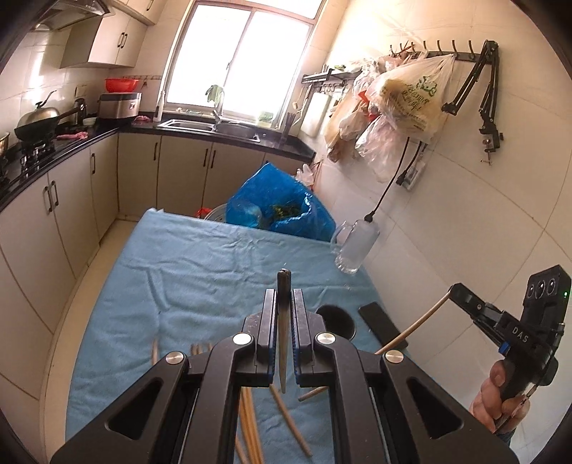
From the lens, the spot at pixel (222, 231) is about 0.61 metres away.
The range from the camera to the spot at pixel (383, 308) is 0.57 metres.
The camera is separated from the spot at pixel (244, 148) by 1.39 metres.
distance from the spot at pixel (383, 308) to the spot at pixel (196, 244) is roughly 0.55 metres
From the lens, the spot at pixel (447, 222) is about 0.52 metres away.
